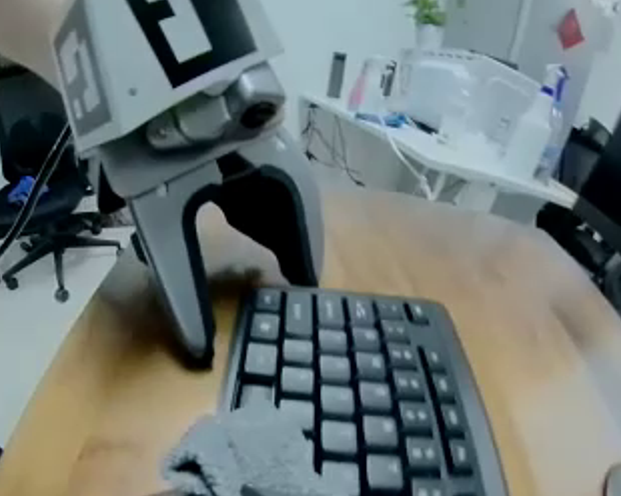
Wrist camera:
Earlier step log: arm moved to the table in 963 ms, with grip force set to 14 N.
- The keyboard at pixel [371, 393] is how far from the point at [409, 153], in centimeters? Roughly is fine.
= 67
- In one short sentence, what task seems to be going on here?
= A keyboard seems to be getting wiped with a grey cloth.
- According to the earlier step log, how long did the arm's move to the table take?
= 963 ms
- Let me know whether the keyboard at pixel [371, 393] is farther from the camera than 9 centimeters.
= yep
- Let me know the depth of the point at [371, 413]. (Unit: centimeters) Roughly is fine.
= 13
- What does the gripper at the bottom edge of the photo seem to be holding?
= A fuzzy grey cloth
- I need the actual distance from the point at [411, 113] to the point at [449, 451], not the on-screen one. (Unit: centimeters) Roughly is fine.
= 110
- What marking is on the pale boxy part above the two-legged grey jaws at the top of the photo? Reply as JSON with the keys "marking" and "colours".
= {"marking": "blocky square marker pattern", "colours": ["black", "white"]}
